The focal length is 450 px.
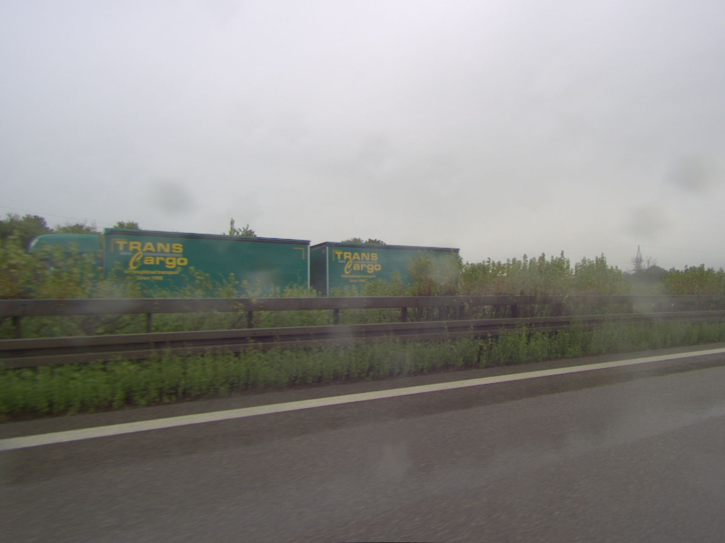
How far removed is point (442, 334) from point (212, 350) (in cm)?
366

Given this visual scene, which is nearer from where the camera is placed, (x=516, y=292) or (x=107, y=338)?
(x=107, y=338)

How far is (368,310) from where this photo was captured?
8319 mm

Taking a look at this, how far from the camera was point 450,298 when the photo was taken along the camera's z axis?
7979 mm

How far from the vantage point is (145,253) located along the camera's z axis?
17423 mm

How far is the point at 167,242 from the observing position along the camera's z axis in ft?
58.1

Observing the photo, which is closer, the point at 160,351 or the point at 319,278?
the point at 160,351

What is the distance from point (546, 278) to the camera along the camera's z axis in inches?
342

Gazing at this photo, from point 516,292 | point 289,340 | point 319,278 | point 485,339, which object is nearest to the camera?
point 289,340

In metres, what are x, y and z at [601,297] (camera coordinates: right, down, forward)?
(5.55, 0.58, 9.99)

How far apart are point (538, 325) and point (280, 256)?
13196 mm

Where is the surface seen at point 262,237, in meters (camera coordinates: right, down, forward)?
(-4.22, -1.39, 19.22)

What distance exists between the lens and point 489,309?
9222 mm

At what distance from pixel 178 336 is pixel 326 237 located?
589 inches

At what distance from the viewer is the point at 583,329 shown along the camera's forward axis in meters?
9.21

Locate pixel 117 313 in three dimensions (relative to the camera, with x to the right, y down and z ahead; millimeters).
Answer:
(-3470, 578, 6584)

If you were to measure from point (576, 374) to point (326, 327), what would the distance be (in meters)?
5.19

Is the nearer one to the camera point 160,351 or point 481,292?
point 160,351

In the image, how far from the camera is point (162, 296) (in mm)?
7351

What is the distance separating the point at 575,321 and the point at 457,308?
269cm

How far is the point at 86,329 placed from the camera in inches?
229

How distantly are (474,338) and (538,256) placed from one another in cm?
268

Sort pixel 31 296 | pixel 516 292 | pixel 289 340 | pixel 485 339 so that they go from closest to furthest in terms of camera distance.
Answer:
pixel 31 296, pixel 289 340, pixel 485 339, pixel 516 292
